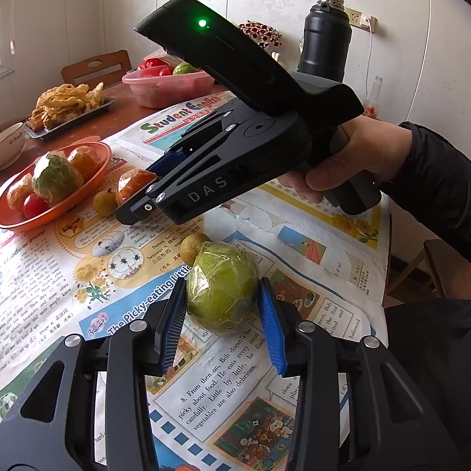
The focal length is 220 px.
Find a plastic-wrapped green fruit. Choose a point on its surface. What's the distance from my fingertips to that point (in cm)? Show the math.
Where the fingertips would meet: at (221, 289), depth ~ 13.1 cm
Plastic-wrapped green fruit: at (222, 280), depth ~ 10.1 cm
Ahead = object depth - fingertip depth = 10.1 - 13.1 = -3.0 cm
Right of the fingertips ~ 0.0 cm
Down from the fingertips ~ -1.2 cm
Distance = sqrt(ahead**2 + right**2 + down**2) = sqrt((-3.0)**2 + 0.0**2 + (-1.2)**2) = 3.2 cm
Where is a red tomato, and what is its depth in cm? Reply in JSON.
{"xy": [35, 205], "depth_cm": 15.8}
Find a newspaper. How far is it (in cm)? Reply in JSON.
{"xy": [121, 262], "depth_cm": 15.0}
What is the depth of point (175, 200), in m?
0.112
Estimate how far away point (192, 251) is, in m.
0.139
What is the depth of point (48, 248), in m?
0.151
